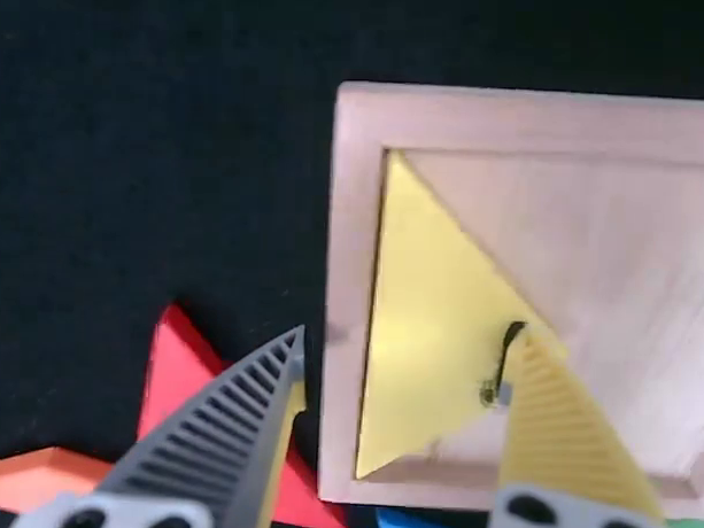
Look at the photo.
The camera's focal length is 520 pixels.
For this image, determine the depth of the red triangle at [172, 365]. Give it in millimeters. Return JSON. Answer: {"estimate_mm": 128}
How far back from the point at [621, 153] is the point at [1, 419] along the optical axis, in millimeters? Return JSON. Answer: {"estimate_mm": 48}
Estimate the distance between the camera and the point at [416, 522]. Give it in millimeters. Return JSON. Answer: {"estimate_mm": 170}
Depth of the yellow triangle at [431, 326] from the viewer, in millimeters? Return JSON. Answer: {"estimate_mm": 125}
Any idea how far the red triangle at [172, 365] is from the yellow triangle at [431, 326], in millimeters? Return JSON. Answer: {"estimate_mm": 64}
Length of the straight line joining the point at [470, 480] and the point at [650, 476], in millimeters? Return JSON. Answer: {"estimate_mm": 52}
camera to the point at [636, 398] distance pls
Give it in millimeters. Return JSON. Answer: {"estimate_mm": 138}
